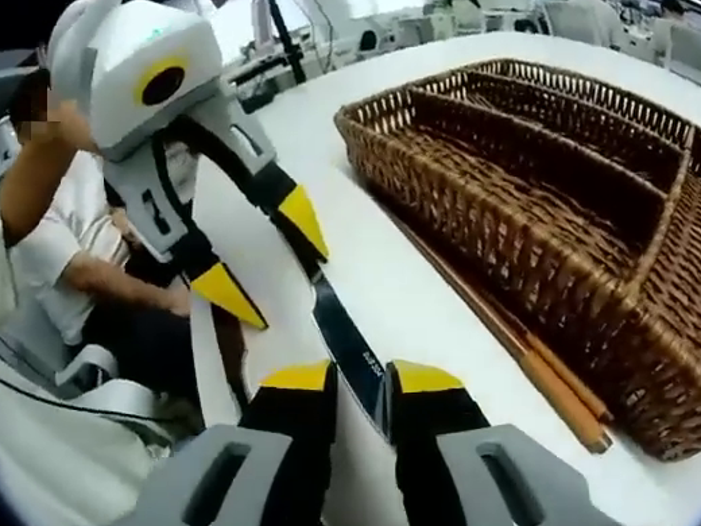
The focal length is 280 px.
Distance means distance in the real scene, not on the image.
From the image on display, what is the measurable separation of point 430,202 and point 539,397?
121 millimetres

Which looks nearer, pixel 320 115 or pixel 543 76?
pixel 543 76

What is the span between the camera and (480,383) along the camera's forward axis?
0.11 m

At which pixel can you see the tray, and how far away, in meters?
[557, 197], 0.158 meters

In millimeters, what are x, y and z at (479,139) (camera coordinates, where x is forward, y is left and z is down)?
(206, -108, -102)

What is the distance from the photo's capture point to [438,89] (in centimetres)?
25.1

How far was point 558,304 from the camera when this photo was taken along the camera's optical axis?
0.10 metres

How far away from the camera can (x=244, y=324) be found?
0.17 metres

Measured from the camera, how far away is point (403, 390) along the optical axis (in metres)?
0.09

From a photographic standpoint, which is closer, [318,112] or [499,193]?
[499,193]

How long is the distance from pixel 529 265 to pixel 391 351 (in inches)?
3.04

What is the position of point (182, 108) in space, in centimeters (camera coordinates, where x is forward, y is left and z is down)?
(11.4, 8.8, -7.9)

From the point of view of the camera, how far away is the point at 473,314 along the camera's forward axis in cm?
13.4

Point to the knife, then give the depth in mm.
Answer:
(344, 331), 153 mm

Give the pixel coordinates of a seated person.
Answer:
(18,250)

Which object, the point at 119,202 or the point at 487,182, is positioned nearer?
the point at 119,202

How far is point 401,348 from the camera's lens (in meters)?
0.14

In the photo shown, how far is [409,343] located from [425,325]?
0.49 inches

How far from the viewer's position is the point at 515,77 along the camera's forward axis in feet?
0.83

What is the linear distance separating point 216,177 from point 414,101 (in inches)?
11.44
